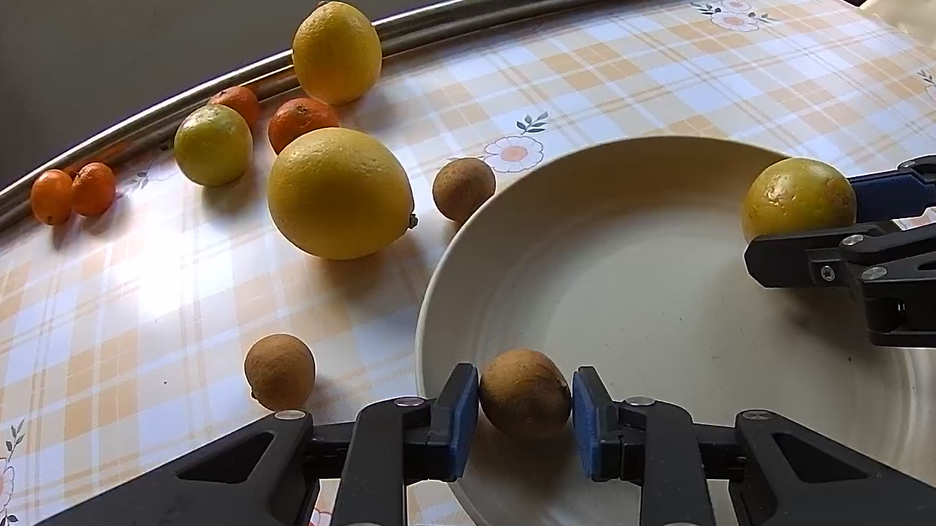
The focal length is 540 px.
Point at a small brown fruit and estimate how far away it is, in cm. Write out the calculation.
Pixel: (525, 399)
Edges: (505, 352), (542, 438)
Size in the image = sqrt((542 - 505)^2 + (438 - 352)^2) = 94 px
True size: about 2.6 cm
Depth = focal length * true size / size in the image = 540 * 2.6 / 94 = 14.9 cm
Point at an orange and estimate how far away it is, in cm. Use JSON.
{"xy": [301, 115], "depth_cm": 26.4}
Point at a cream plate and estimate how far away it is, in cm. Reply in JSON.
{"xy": [610, 259], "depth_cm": 21.8}
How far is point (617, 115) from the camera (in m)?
0.29
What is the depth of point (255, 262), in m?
0.23
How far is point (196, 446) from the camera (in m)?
0.17
